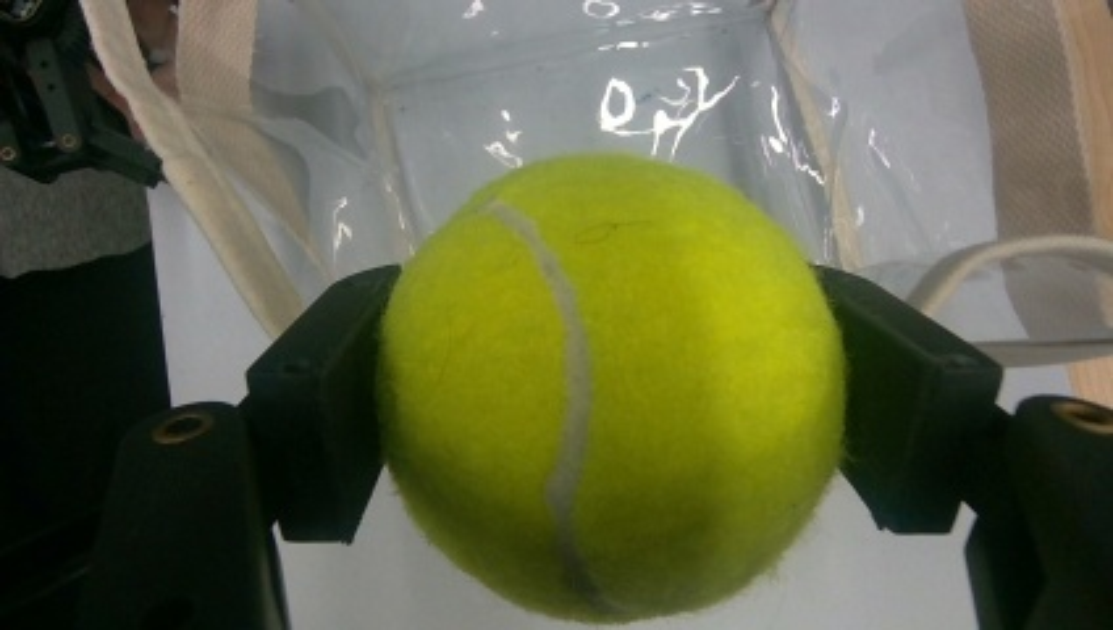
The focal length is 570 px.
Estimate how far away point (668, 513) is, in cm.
6.6
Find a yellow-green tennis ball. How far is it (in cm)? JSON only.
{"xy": [612, 347], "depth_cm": 6.8}
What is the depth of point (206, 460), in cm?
6.4
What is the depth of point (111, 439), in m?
0.401
